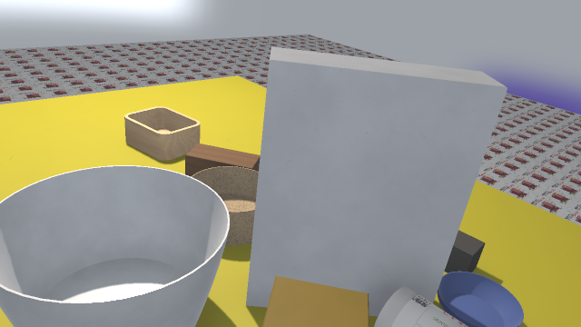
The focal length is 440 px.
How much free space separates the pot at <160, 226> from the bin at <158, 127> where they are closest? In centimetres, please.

24.0

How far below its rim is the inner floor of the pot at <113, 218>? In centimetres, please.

10.4

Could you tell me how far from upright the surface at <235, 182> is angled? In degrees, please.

1

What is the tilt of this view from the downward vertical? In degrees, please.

64

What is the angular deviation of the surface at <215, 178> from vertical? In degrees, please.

1

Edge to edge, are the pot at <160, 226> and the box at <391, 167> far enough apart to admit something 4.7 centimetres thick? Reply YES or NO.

NO

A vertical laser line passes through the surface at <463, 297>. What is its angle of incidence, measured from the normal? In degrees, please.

2

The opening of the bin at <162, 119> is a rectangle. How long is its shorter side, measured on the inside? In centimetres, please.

7.9

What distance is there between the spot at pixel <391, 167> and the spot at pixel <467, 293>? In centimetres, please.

22.0

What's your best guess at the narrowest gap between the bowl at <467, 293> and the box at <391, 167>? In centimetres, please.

0.8

